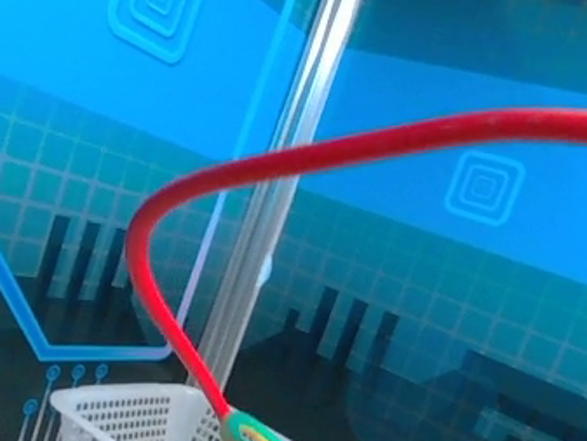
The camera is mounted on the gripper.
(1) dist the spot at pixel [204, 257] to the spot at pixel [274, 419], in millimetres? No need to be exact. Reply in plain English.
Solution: Measured in 3D, the distance from the spot at pixel [204, 257] to the spot at pixel [274, 419] is 232 millimetres.
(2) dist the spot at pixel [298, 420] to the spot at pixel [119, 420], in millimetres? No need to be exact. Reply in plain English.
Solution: Measured in 3D, the distance from the spot at pixel [298, 420] to the spot at pixel [119, 420] is 230 millimetres.
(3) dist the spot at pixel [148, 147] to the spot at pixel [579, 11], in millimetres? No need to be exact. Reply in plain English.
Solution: Measured in 3D, the distance from the spot at pixel [148, 147] to the spot at pixel [579, 11] is 491 millimetres.
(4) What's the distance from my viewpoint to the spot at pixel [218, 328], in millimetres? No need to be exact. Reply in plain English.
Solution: From the look of it, the spot at pixel [218, 328] is 908 millimetres from the camera.
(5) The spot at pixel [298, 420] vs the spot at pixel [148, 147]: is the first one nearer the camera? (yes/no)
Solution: No.
